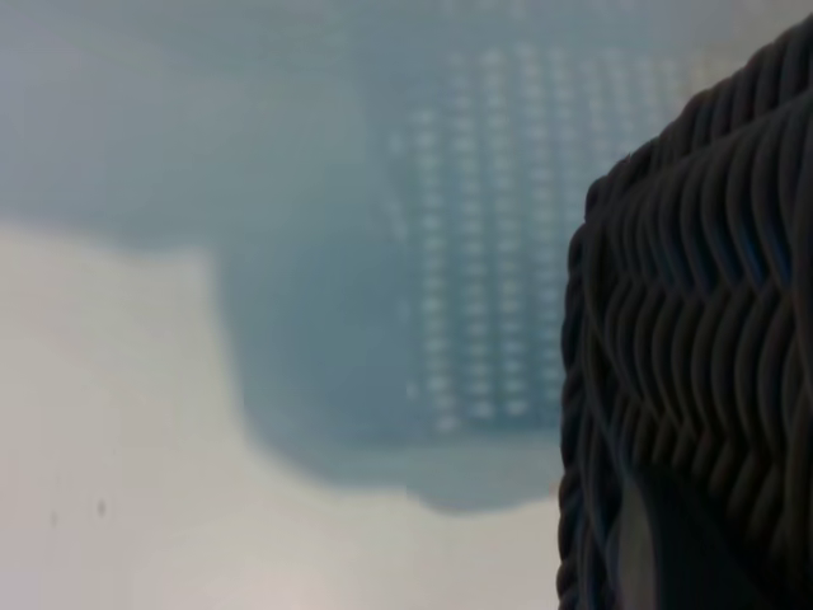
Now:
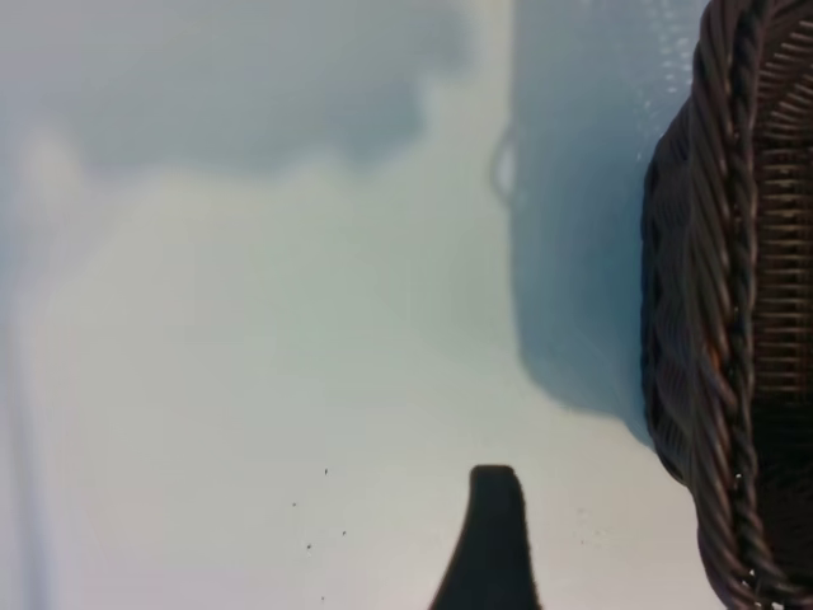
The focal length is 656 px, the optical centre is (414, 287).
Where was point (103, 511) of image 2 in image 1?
out of view
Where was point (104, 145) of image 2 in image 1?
out of view
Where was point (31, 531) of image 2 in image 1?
out of view
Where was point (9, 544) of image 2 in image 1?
out of view
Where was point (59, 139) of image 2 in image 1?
out of view
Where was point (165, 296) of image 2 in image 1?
out of view
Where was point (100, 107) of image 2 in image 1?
out of view
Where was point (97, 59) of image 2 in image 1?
out of view
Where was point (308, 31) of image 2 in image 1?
out of view
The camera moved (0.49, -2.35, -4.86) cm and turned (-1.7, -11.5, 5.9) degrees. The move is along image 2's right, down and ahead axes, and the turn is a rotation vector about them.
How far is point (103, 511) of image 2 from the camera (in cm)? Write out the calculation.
Match in image 1: out of view, so can't triangulate
Depth ≈ 22.4 cm
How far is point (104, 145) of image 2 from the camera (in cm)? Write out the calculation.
Match in image 1: out of view, so can't triangulate
Depth ≈ 21.9 cm
